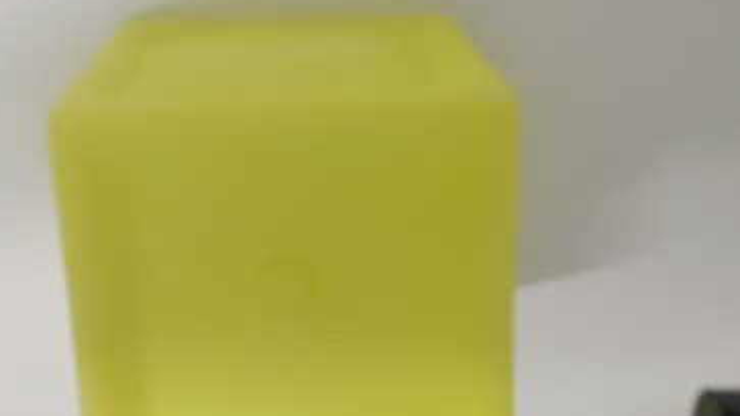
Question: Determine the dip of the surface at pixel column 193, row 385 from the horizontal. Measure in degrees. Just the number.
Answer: 2

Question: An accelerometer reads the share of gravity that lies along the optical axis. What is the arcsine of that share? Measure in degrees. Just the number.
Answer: 71

